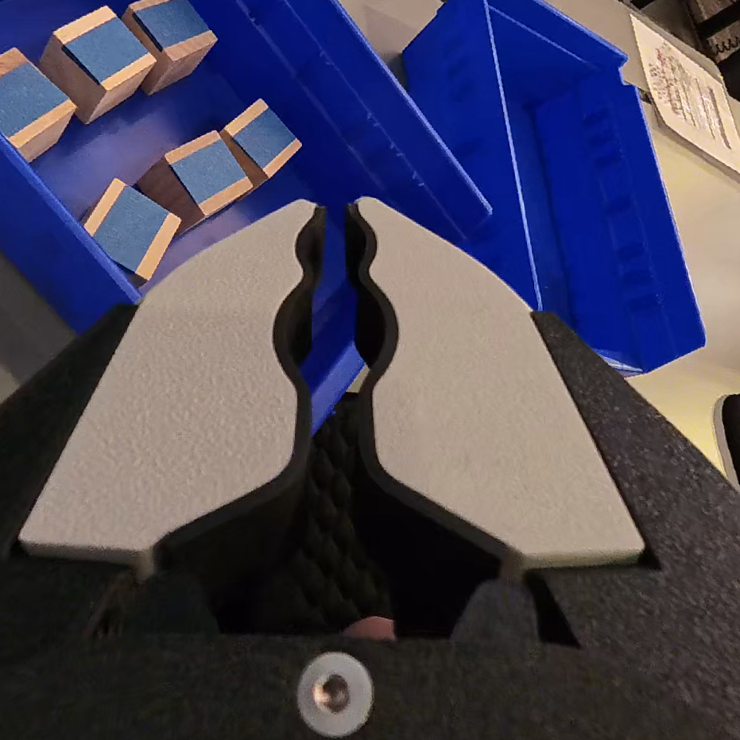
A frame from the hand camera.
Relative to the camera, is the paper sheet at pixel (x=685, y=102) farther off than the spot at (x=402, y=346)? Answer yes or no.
yes
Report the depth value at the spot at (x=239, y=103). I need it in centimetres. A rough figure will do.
40
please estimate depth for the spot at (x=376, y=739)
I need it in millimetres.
54
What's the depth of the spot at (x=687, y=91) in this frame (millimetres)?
939
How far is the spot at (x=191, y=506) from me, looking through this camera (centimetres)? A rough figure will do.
7
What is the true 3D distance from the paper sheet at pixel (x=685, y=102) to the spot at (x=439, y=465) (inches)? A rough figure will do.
41
